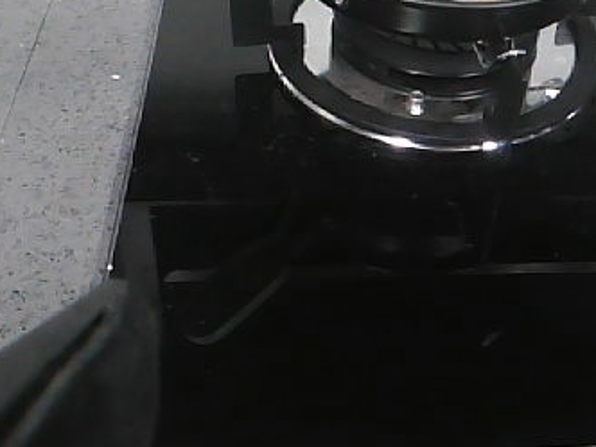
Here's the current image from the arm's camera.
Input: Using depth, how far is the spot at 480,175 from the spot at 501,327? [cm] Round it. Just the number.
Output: 9
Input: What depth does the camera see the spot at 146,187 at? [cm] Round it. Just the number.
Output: 39
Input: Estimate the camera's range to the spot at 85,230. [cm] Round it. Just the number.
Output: 38
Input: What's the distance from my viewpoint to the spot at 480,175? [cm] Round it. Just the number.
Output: 40
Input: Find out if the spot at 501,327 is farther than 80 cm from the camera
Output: no
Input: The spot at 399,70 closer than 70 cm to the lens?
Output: yes
